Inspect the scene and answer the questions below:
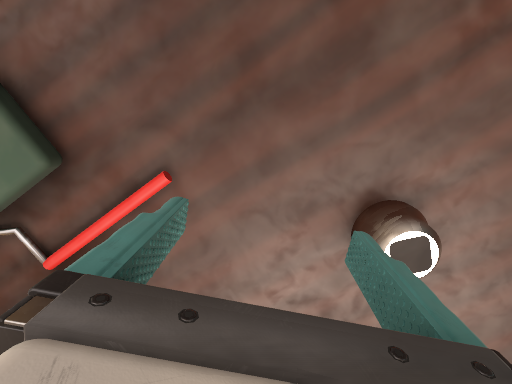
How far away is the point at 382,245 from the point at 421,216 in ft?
0.18

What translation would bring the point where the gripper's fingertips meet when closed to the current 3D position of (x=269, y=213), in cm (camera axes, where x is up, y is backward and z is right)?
(0.5, -7.9, 0.5)

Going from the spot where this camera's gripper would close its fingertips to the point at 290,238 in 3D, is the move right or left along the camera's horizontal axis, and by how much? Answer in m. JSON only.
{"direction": "right", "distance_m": 0.026}

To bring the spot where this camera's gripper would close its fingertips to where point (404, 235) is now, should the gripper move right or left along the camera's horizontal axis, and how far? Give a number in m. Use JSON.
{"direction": "right", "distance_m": 0.110}

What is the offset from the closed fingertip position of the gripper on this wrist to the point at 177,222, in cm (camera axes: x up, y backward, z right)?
(0.8, 2.5, -5.4)

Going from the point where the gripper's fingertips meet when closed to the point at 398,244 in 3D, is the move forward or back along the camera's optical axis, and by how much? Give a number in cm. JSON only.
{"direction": "forward", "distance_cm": 3.6}

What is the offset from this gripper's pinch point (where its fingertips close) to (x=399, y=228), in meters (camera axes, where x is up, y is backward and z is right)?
(-0.003, -0.036, 0.107)

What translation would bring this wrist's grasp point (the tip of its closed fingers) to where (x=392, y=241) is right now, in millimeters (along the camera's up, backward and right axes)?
(-14, -36, 102)

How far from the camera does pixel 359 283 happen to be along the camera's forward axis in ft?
0.52

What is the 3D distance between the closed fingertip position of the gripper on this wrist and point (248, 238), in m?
0.09

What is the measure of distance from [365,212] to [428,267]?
66mm

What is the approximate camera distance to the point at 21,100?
0.24 metres

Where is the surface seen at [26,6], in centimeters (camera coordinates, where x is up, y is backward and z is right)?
(15.3, -22.5, -18.9)

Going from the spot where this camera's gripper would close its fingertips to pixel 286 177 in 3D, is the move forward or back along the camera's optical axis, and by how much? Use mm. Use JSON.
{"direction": "forward", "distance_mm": 70}

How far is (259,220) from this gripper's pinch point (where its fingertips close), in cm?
8.2

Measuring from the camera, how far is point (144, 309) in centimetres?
6.3

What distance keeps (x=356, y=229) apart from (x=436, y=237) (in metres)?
0.06

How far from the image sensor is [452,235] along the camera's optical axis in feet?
0.86

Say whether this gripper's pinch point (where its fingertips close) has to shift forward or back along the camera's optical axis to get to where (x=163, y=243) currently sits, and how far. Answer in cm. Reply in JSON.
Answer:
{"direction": "back", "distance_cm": 4.5}

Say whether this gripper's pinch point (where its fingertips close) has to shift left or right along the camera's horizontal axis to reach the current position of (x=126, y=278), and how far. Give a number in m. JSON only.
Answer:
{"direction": "left", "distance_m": 0.056}
